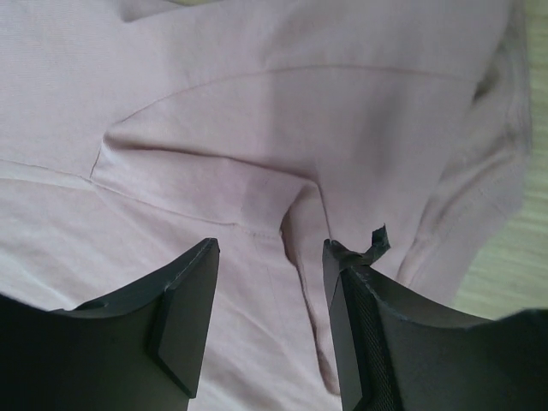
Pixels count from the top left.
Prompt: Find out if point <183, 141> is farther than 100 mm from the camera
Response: Yes

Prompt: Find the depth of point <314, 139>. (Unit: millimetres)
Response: 181 mm

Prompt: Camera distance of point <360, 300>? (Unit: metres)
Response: 0.089 m

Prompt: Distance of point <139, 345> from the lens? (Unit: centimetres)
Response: 6.5 cm

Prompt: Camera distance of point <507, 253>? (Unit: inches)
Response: 6.9 in

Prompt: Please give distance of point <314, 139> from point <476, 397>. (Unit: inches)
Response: 5.9 in

